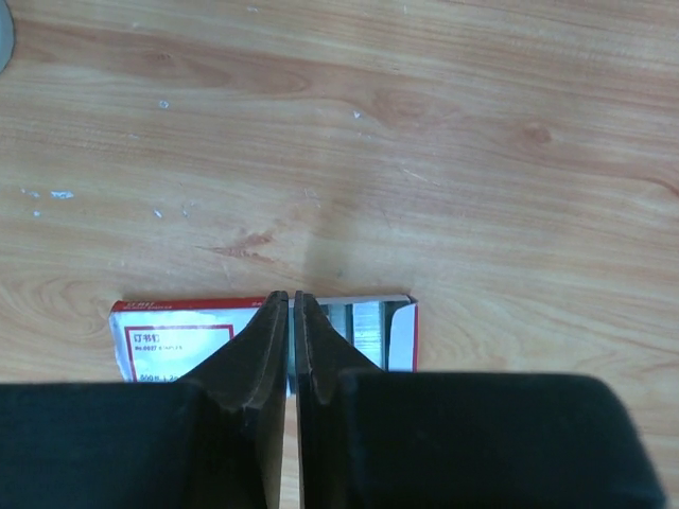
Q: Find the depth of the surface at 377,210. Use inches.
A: Its depth is about 6.8 in.
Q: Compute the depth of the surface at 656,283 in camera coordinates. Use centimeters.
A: Approximately 18.5 cm.
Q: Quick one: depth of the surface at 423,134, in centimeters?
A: Roughly 16.5 cm from the viewpoint.
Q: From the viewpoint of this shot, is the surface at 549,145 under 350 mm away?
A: yes
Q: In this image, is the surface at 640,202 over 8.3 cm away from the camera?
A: yes
